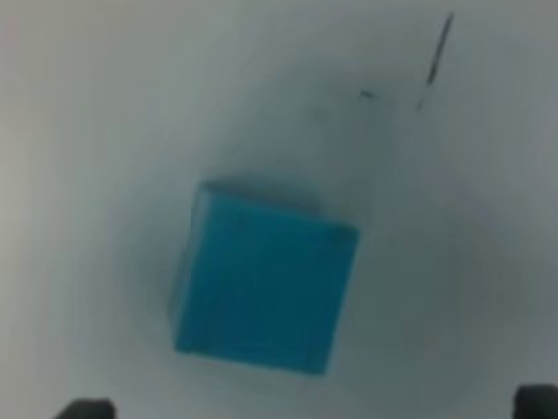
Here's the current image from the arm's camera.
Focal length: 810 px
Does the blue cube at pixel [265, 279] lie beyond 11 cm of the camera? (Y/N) Y
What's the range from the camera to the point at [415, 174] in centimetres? 24.4 cm
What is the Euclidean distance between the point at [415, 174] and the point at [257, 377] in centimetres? 7.7 cm
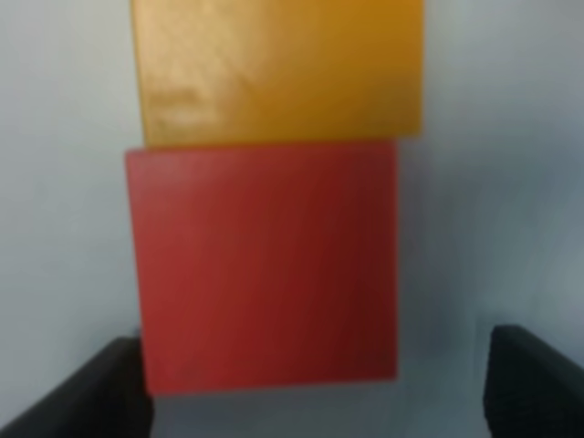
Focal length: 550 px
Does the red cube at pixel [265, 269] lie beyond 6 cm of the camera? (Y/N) Y
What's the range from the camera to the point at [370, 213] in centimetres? 8.9 cm
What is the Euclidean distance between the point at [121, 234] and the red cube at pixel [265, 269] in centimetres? 4.5 cm
